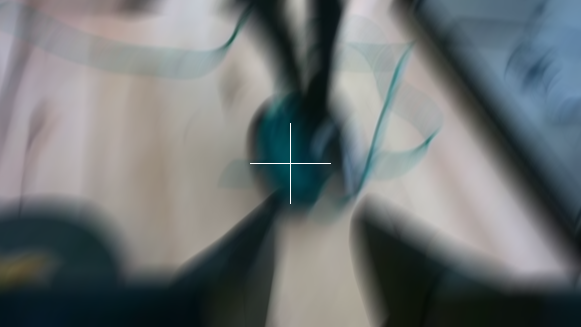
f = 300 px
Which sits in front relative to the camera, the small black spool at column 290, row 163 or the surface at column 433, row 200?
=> The small black spool at column 290, row 163, it seems.
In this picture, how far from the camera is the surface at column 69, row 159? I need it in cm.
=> Depth: 16.3cm.
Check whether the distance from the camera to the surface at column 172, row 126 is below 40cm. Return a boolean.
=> true
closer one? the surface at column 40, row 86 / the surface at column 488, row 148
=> It's the surface at column 40, row 86.
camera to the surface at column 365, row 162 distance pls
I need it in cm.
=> Looks like 21.6cm.
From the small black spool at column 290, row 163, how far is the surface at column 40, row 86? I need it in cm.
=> 16.5cm or so.
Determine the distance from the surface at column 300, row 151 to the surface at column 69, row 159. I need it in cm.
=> Looks like 12.9cm.
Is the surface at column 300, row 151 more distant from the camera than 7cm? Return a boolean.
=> true
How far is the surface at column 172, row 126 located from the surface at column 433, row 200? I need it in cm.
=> Straight line: 18.9cm.
